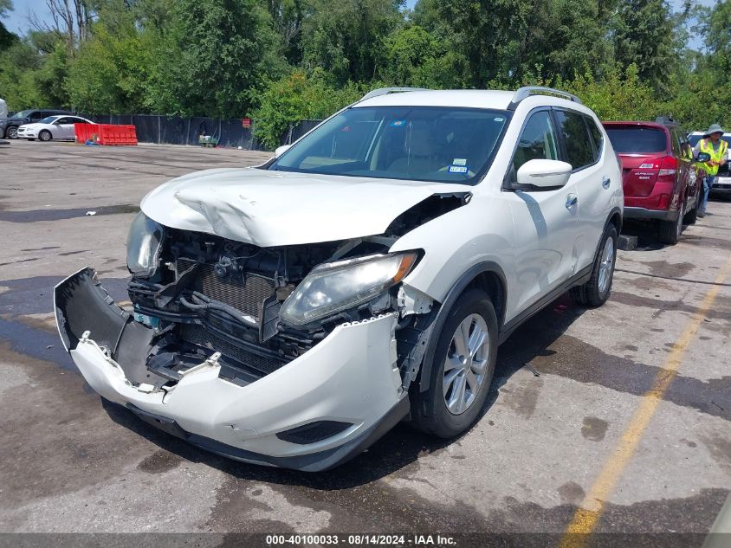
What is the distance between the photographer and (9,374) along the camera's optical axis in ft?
14.5

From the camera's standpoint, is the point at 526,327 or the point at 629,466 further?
the point at 526,327

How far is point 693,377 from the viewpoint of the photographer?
15.7 feet

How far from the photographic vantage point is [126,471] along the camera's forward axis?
129 inches

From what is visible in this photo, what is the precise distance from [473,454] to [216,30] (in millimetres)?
41415

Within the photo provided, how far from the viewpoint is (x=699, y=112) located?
29526 mm

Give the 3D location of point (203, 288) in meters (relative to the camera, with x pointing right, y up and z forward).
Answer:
(-0.85, -0.08, 3.41)

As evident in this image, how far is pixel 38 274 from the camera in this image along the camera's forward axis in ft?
23.0

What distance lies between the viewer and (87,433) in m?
3.66

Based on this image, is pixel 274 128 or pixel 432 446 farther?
pixel 274 128

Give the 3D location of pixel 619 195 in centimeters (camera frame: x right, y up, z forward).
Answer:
(246, 76, 630)

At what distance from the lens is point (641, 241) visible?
34.0 feet

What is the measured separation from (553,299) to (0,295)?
16.7 feet

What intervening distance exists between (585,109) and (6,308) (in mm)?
5572

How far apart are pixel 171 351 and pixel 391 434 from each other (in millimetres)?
1316

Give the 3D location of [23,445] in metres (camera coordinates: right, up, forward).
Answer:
(-1.85, -0.93, 3.51)

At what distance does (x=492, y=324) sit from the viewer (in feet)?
12.4

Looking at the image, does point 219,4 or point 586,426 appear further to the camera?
point 219,4

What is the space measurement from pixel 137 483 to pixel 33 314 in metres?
3.18

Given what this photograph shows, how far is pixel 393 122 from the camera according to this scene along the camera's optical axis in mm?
4633

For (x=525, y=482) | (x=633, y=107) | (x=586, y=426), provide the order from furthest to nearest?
(x=633, y=107)
(x=586, y=426)
(x=525, y=482)

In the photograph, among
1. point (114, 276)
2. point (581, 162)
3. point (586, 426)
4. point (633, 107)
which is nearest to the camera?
point (586, 426)

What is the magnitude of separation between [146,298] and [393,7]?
50.2 m
